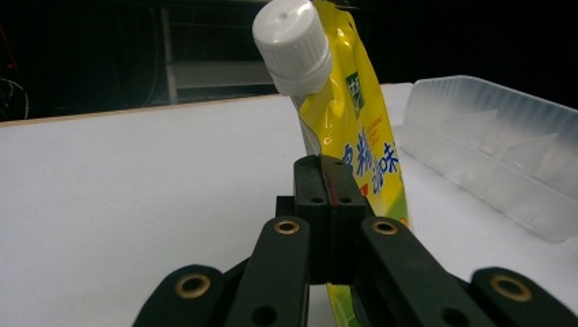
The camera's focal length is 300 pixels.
The range from the camera to the spot at (314, 102) is 0.127 metres.
The z-distance from the camera to the spot at (273, 48) is 0.104 metres.
Relative to the camera, the spot at (453, 66) sits at a depth of 1.314 metres.
As the crow flies, the spot at (273, 48) to the spot at (104, 141) is 0.341 metres.
The range from the camera to the spot at (250, 214) is 0.282 metres.
Measured from the camera, the spot at (191, 48) is 1.586 metres away.
Checking the spot at (15, 71) against the spot at (104, 141), the farther from the camera turns out to be the spot at (15, 71).
